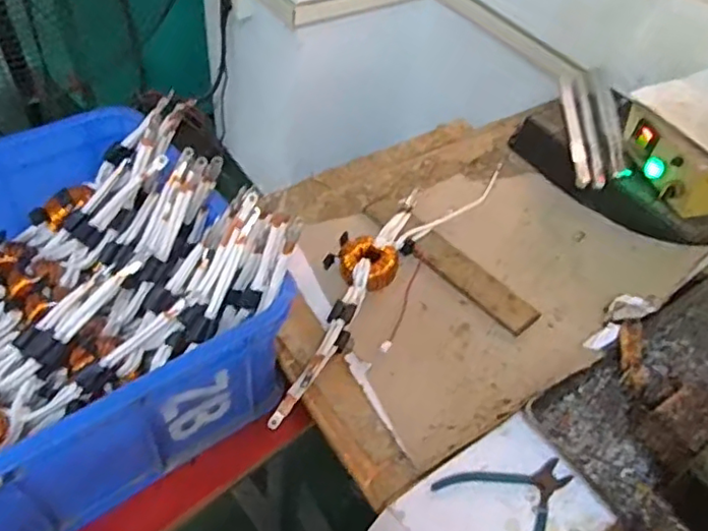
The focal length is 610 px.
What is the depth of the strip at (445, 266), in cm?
88.0
